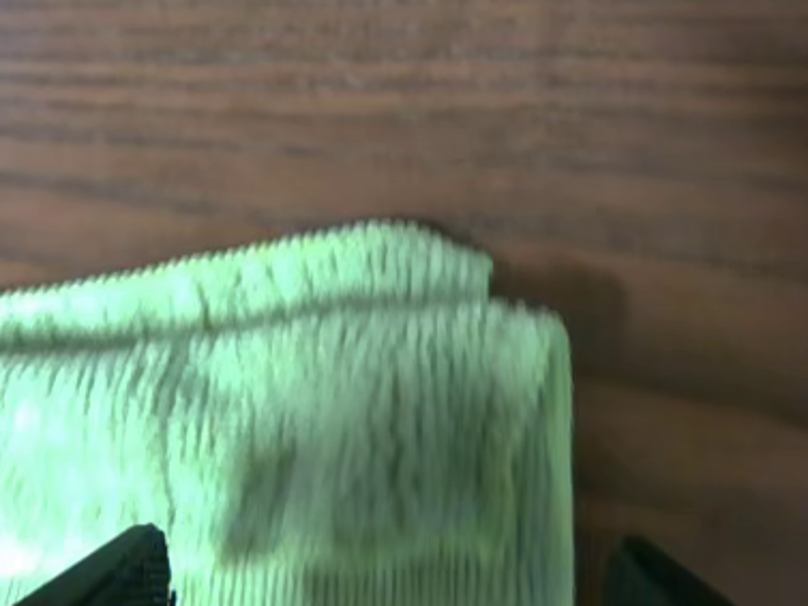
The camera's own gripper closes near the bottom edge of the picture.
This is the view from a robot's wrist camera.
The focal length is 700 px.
**Question:** how far forward must the claw go to be level with the cloth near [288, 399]
A rough figure will do.
**Answer:** 3 cm

**Question:** Is the target, the cloth, left or right of where the fingers are?
**Answer:** left

**Question:** in the cam frame, jaws up or down toward the cloth
**Answer:** up

